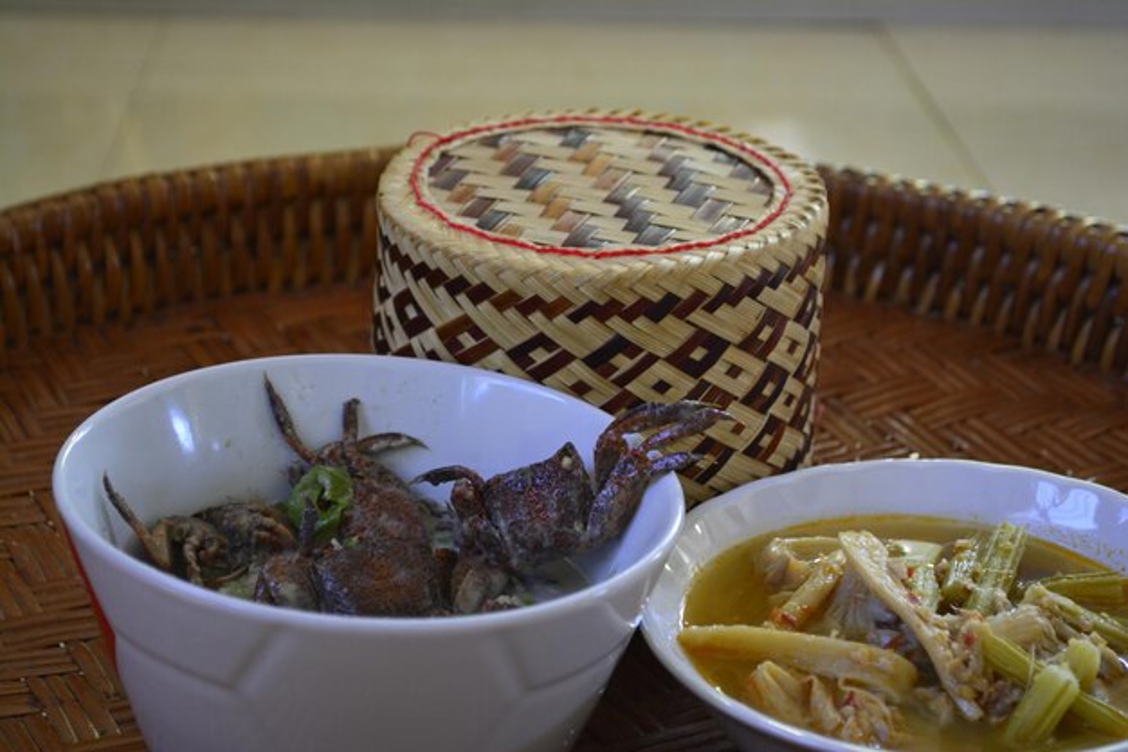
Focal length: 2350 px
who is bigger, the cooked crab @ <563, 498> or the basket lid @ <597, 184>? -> The basket lid.
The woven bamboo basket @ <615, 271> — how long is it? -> 13.3 centimetres.
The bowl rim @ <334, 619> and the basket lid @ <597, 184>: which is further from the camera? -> The basket lid.
